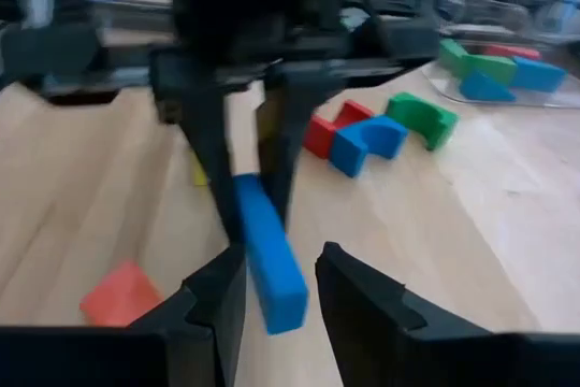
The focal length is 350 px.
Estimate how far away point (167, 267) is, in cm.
21.0
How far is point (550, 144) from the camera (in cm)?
35.4
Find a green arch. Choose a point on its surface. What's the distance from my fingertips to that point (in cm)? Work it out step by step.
Where the fingertips would meet: at (286, 254), depth ≈ 10.9 cm
Green arch: at (422, 116), depth ≈ 33.6 cm
Ahead = object depth − fingertip depth = 33.6 − 10.9 = 22.7 cm
Right of the fingertips ≈ 15.4 cm
Down from the fingertips ≈ -9.4 cm
Straight-line distance = √(ahead² + right² + down²) = √(22.7² + 15.4² + (-9.4)²) = 29.0 cm
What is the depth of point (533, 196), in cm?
28.9
